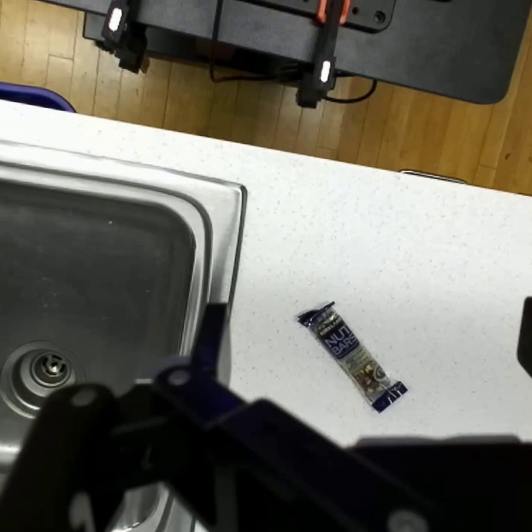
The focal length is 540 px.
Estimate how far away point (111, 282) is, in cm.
72.7
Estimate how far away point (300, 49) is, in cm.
54.0
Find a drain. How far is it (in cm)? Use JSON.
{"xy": [40, 370], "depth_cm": 76.2}
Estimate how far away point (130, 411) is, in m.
0.112
